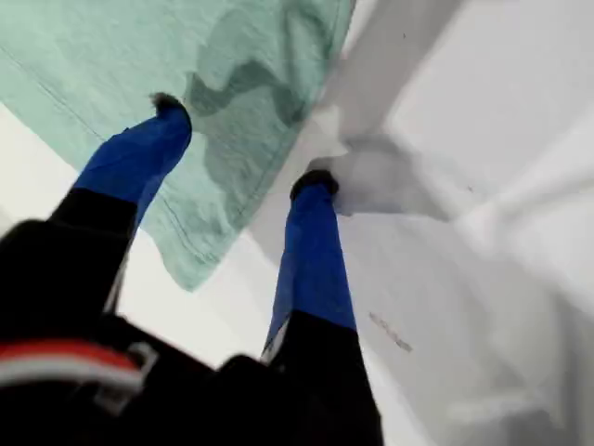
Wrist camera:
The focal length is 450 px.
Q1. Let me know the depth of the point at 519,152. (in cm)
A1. About 13.4 cm from the camera.

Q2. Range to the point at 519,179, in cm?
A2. Roughly 13.7 cm from the viewpoint.

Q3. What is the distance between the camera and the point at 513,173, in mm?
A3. About 137 mm.

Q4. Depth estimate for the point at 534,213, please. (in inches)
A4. It's about 5.5 in away.

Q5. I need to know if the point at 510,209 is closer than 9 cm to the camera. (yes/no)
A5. no

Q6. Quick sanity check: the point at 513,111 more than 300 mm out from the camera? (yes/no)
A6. no

